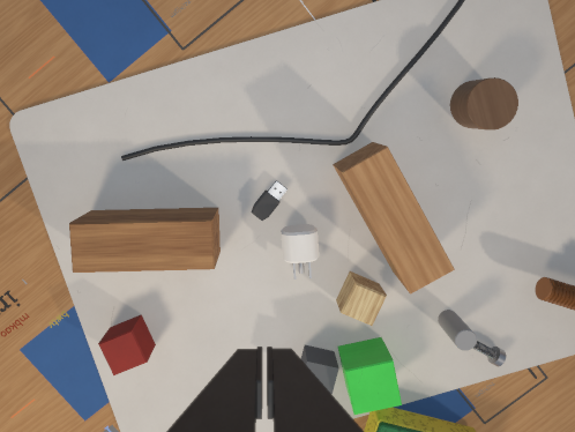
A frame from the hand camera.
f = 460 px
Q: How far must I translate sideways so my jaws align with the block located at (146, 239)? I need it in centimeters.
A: left by 8.9
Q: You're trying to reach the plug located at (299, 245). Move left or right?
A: right
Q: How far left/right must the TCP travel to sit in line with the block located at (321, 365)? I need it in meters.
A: right by 0.047
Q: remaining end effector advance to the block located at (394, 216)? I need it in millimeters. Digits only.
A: 223
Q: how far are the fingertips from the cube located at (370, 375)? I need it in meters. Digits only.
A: 0.288
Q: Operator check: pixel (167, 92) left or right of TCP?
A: left
